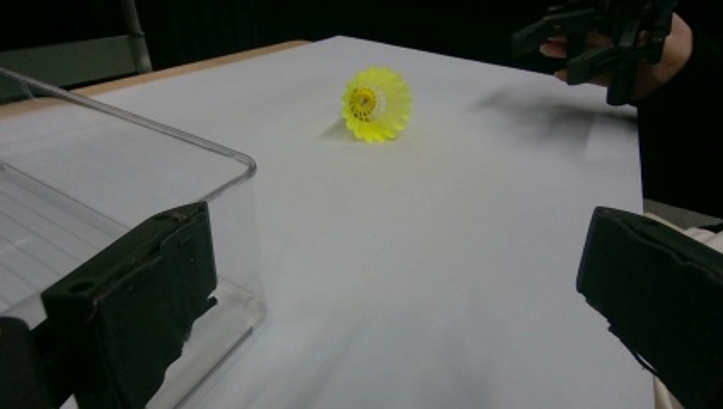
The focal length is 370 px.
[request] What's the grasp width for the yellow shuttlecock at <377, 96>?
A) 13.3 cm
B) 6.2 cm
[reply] B) 6.2 cm
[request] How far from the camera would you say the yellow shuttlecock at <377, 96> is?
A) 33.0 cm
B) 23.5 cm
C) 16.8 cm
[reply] A) 33.0 cm
